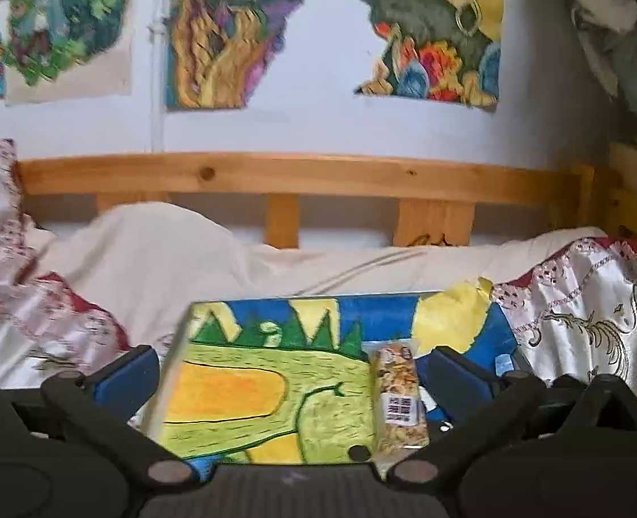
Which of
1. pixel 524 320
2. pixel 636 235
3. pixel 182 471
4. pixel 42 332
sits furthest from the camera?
pixel 636 235

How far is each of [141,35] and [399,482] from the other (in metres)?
0.670

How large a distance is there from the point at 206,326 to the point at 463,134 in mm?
480

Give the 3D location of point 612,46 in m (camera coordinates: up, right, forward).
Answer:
(0.285, 0.412, 0.417)

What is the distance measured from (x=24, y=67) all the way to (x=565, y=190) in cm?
93.2

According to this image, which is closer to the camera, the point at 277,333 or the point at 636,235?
the point at 277,333

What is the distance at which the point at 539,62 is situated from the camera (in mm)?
578

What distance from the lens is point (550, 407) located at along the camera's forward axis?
8.2cm

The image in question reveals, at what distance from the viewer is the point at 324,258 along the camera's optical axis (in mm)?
573

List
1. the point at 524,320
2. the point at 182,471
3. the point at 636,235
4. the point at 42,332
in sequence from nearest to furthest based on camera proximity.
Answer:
the point at 182,471 → the point at 42,332 → the point at 524,320 → the point at 636,235

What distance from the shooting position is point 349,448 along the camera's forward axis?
0.337m

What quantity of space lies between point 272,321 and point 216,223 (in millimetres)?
191

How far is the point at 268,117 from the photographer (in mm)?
601

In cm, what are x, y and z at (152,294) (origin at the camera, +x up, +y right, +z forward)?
(-4.5, -20.6, 49.5)

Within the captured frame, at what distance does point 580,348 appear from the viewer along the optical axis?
387 mm

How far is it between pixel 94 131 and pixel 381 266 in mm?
493

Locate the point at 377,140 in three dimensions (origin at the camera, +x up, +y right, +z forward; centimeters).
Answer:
(18.0, 9.2, 62.3)

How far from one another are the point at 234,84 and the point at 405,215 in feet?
1.044

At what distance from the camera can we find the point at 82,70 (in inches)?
21.46

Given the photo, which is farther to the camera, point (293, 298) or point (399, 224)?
point (399, 224)

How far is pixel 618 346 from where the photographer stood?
1.162 feet

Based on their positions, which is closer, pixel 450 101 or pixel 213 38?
pixel 213 38

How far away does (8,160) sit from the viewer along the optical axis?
19.35 inches
